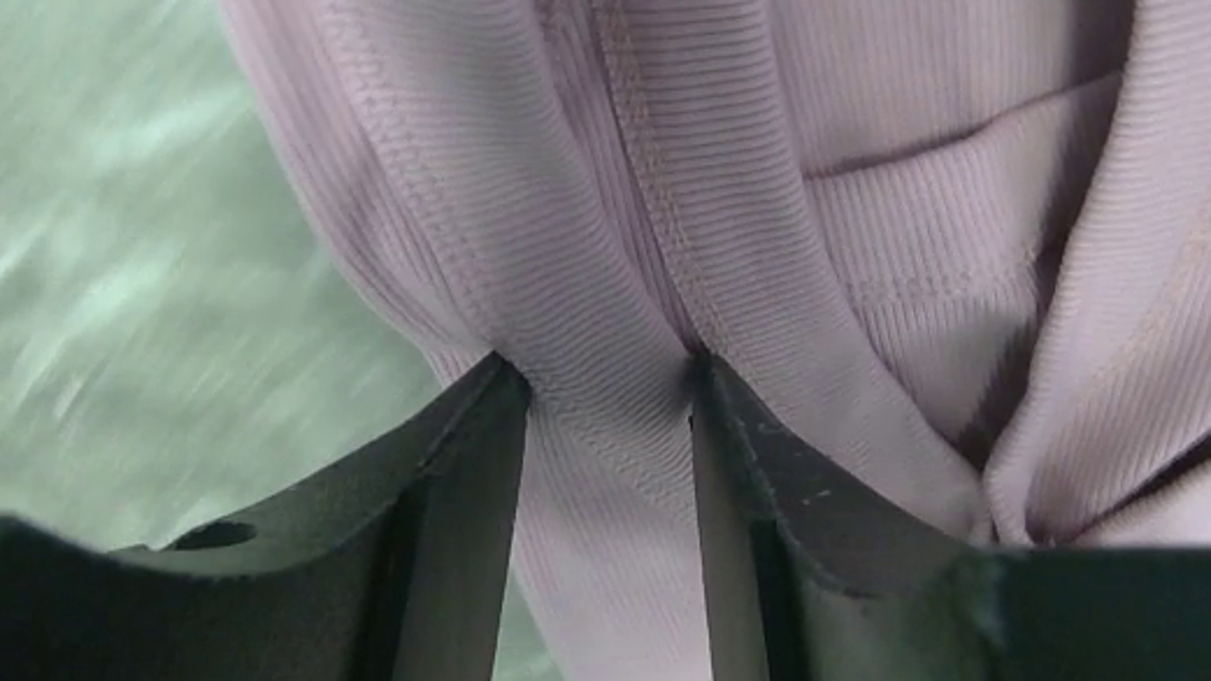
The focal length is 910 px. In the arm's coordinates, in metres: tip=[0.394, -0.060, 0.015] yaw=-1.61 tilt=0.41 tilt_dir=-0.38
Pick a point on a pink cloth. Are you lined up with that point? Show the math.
Pink cloth: at (954, 91)
Where the gripper would land: (606, 369)
Gap right in the image ≈ 0.052 m
Gap up in the image ≈ 0.045 m
Image right, in the arm's axes = (cos(yaw), sin(yaw)) = (cos(-1.61), sin(-1.61)) = (-0.039, -0.999)
Image up, in the arm's axes = (-sin(yaw), cos(yaw)) = (0.999, -0.039)
Move = gap right × image right + gap up × image up = 0.052 × (-0.039, -0.999) + 0.045 × (0.999, -0.039) = (0.043, -0.054) m
New position = tip + move = (0.394, -0.060) + (0.043, -0.054) = (0.437, -0.114) m
Distance to move = √(0.043² + (-0.054)²) = 0.069 m
Lined up (within 0.02 m)? 0.069 ≥ 0.02, so no
